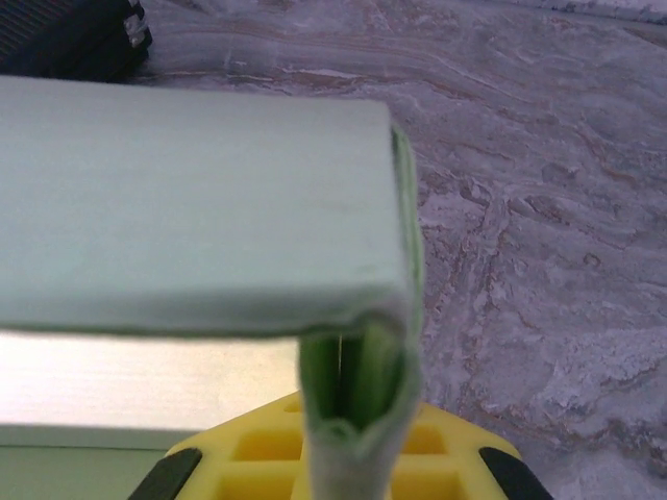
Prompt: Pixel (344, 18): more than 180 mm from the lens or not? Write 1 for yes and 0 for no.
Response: 1

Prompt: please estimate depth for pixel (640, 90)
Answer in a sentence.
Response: Looking through the camera, pixel (640, 90) is about 39.2 cm away.

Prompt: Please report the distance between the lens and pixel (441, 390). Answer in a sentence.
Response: Looking through the camera, pixel (441, 390) is about 26.8 cm away.

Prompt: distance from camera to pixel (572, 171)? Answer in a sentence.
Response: Pixel (572, 171) sits 34.6 cm from the camera.

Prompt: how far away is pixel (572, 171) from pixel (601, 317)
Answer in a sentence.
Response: The distance from pixel (601, 317) to pixel (572, 171) is 12.6 cm.

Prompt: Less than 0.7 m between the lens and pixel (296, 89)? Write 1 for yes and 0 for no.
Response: 1

